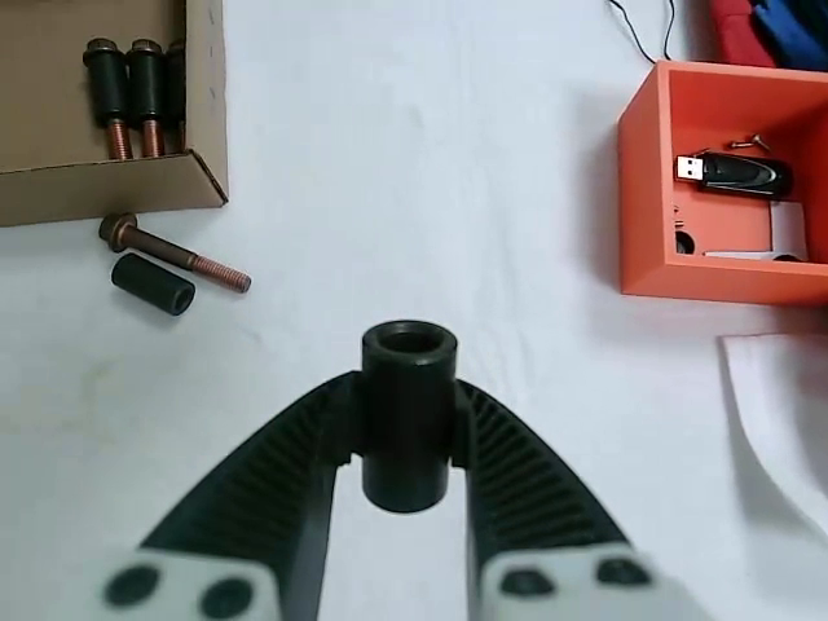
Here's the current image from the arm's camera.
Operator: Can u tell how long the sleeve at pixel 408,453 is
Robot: 0.046 m
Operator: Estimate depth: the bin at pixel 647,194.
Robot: 0.275 m
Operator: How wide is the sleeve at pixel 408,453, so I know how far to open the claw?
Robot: 0.021 m
